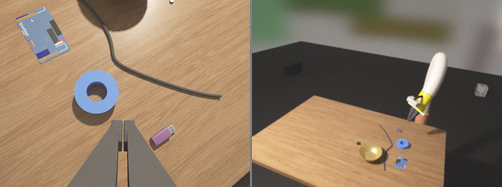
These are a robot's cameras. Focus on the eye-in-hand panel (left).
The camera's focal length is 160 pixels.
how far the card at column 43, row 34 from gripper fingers The card at column 43, row 34 is located 22.8 cm from the end effector's fingertips.
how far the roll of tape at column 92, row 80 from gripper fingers The roll of tape at column 92, row 80 is located 14.1 cm from the end effector's fingertips.
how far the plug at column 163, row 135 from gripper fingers The plug at column 163, row 135 is located 16.0 cm from the end effector's fingertips.
